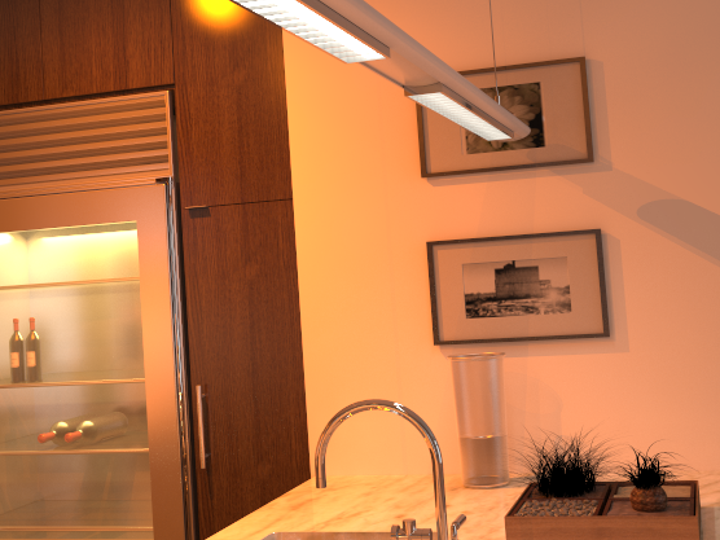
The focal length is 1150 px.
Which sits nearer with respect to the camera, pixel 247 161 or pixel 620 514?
pixel 620 514

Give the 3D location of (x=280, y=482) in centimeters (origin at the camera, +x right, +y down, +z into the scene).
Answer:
(-24, 64, 353)

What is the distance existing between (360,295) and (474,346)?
368mm

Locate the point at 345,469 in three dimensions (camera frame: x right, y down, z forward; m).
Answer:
(-0.04, 0.59, 3.44)

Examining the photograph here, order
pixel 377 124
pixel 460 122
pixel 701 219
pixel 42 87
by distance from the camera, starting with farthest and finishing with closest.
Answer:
1. pixel 42 87
2. pixel 377 124
3. pixel 701 219
4. pixel 460 122

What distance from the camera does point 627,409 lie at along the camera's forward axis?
3.21m

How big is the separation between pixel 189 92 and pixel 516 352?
4.28 feet

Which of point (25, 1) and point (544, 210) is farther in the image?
point (25, 1)

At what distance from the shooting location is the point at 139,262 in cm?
363

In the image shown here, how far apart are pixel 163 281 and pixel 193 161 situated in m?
0.39

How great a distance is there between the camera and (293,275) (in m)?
3.52

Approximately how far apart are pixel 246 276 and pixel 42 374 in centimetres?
79

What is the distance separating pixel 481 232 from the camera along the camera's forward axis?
3312 millimetres

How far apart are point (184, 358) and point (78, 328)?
15.2 inches

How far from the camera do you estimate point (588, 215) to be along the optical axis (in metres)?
3.23

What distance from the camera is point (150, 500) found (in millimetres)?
3658

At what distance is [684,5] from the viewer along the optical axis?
3.15 m

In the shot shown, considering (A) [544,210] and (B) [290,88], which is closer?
(A) [544,210]

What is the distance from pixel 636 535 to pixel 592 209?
3.65 ft

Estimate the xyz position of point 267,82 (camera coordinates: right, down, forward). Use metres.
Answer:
(-0.29, -0.58, 3.53)

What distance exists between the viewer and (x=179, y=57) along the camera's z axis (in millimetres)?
3613

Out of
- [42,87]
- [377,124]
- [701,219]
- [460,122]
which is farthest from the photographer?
[42,87]

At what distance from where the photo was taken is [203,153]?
3.59 meters
